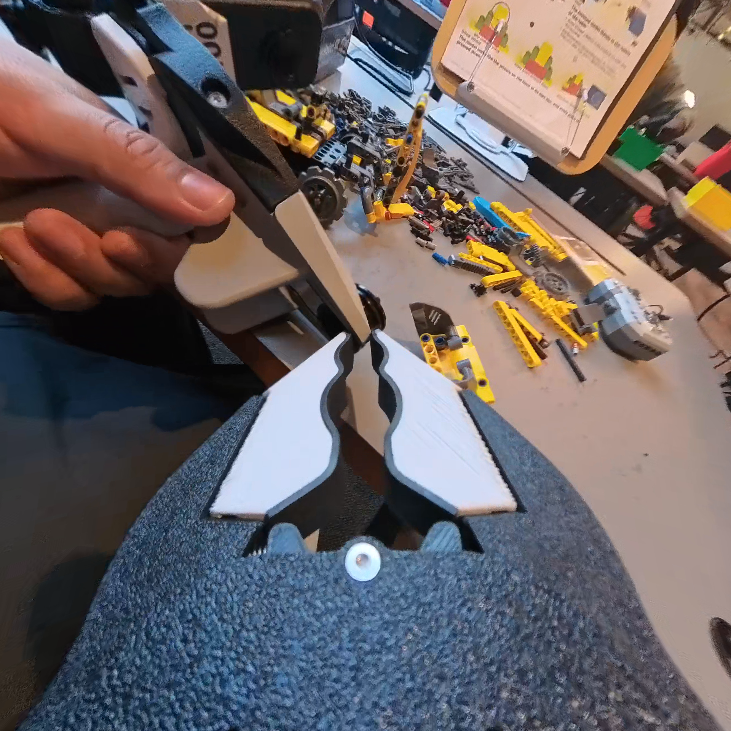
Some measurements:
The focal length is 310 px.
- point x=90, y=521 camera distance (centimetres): 18
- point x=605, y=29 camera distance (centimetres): 46
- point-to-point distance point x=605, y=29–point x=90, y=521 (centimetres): 85
